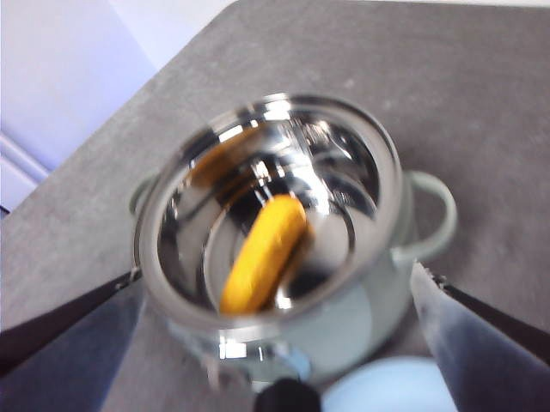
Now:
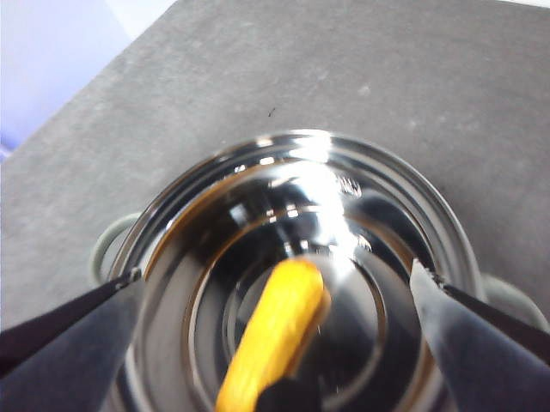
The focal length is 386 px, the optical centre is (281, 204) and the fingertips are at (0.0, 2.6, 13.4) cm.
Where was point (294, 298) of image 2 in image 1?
[279, 218]
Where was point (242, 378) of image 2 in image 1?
[241, 275]
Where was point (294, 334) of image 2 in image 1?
[280, 246]
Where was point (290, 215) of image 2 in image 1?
[281, 174]
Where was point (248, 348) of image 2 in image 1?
[246, 255]
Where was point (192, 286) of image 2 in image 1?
[210, 223]
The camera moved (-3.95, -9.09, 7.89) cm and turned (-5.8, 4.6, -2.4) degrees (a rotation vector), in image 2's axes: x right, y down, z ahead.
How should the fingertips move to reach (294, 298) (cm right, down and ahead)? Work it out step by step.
In image 1: (279, 218)
Lens distortion: small
Corrected for the turn = (279, 218) rotated by (5.8, -4.6, 2.4) degrees = (248, 178)
Parallax in y = 178 - 298 = -120 px
Pixels from centre = 178 - 204 = -26 px
Depth = (focal length * move down - pixels from centre * move ahead) / parallax = (386 * (-9.09) - (-26) * 7.89) / (-120) = (-3508.74 - (-205.14)) / (-120) = -3303.6 / (-120) = 27.5 cm
Right of the camera = (x - centre x) * depth / focal length = (294 - 281) * 27.5 / 386 = 0.9 cm
Down from the camera = (y - centre y) * depth / focal length = (298 - 204) * 27.5 / 386 = 6.7 cm
Offset = (right, down, depth) - fingertips = (0.9, 6.7, 27.5) - (0.0, 2.6, 13.4) = (0.9, 4.1, 14.1) cm
Would the fingertips close on that exact spot? no
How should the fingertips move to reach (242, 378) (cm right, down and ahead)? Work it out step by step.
In image 1: (241, 275)
Lens distortion: small
Corrected for the turn = (241, 275) rotated by (5.8, -4.6, 2.4) degrees = (208, 233)
Parallax in y = 233 - 378 = -145 px
Pixels from centre = 233 - 204 = 29 px
Depth = (focal length * move down - pixels from centre * move ahead) / parallax = (386 * (-9.09) - 29 * 7.89) / (-145) = (-3508.74 - 228.81) / (-145) = -3737.55 / (-145) = 25.8 cm
Right of the camera = (x - centre x) * depth / focal length = (242 - 281) * 25.8 / 386 = -2.6 cm
Down from the camera = (y - centre y) * depth / focal length = (378 - 204) * 25.8 / 386 = 11.6 cm
Offset = (right, down, depth) - fingertips = (-2.6, 11.6, 25.8) - (0.0, 2.6, 13.4) = (-2.6, 9.0, 12.4) cm
Would the fingertips close on that exact spot? no
